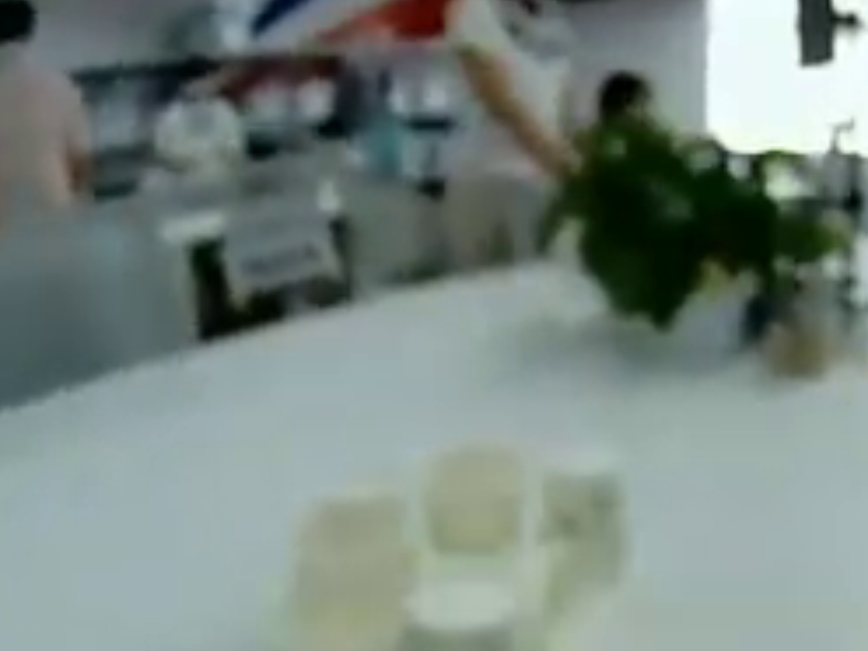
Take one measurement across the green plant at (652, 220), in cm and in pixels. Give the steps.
True span ≈ 32.4 cm
Endpoints: (562, 193), (814, 269)
Span in pixels = √((814 - 562)² + (269 - 193)²) = 263 px
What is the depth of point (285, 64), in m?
4.72
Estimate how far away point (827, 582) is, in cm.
49.1
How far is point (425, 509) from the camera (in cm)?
47.2
